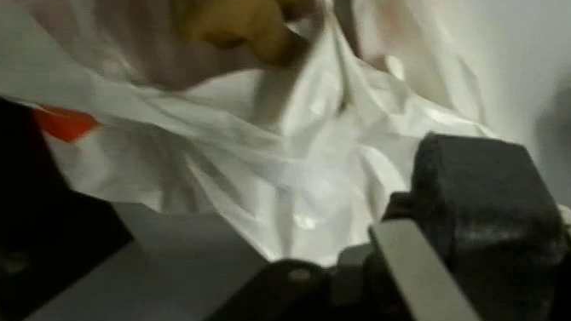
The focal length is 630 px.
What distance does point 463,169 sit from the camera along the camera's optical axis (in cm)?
14.1

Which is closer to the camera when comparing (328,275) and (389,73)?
(328,275)

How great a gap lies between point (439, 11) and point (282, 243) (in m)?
0.173

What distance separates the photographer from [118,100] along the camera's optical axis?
342 millimetres

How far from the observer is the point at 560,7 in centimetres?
30.0

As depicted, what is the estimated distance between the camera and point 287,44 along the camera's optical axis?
0.338m

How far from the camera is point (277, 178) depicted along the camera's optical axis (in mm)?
369

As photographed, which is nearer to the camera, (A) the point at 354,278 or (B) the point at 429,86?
(A) the point at 354,278

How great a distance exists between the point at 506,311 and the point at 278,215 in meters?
0.269

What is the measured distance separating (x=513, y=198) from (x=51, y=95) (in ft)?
0.900

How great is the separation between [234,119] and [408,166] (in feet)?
0.360

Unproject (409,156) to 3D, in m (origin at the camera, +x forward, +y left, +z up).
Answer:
(0.368, -0.074, 0.003)

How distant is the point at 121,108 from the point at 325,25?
0.387 ft

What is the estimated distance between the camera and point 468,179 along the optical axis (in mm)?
137

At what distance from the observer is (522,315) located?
0.127 meters

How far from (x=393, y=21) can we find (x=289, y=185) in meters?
0.112

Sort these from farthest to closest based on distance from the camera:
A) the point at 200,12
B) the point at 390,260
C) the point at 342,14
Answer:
1. the point at 342,14
2. the point at 200,12
3. the point at 390,260

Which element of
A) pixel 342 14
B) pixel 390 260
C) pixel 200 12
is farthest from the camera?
pixel 342 14

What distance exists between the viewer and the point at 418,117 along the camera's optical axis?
1.092ft

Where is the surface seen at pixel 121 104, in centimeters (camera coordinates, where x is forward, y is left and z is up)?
(34.3, 8.6, 3.0)

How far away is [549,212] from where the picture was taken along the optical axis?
0.411ft

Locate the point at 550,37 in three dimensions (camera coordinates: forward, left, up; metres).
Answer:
(0.311, -0.138, 0.064)
